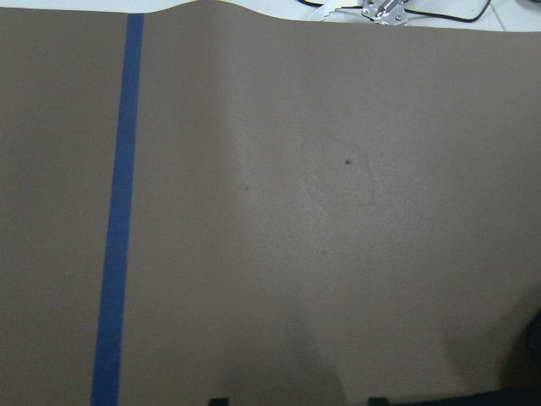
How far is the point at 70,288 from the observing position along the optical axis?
170 mm

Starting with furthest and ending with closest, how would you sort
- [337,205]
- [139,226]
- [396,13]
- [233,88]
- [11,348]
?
[396,13], [233,88], [337,205], [139,226], [11,348]

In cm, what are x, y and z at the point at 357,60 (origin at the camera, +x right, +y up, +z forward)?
(5.7, 9.6, 26.1)

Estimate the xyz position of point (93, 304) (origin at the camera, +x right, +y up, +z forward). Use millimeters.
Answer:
(-76, -43, 168)

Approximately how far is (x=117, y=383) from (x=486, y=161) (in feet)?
0.75

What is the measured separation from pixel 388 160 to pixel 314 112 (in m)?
0.05

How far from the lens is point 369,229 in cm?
20.4

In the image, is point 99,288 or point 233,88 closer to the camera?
point 99,288

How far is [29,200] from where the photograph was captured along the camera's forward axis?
18.5 centimetres

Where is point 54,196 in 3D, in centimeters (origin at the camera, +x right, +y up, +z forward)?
(-10.4, 0.4, 18.8)

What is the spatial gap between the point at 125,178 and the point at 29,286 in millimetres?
65

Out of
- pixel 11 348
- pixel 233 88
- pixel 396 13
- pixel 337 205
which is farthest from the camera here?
pixel 396 13

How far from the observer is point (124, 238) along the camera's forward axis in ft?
0.60

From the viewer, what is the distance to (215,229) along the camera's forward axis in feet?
0.63

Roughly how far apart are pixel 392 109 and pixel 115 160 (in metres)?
0.17

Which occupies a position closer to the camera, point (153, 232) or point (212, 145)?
point (153, 232)

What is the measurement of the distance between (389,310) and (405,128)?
0.11 m

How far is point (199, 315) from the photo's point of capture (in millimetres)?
172

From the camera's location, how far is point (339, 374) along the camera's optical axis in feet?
0.55

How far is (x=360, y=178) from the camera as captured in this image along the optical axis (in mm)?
218

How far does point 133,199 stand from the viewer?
0.19 metres

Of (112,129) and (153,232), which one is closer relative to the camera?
(153,232)

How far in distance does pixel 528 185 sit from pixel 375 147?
9.4 cm
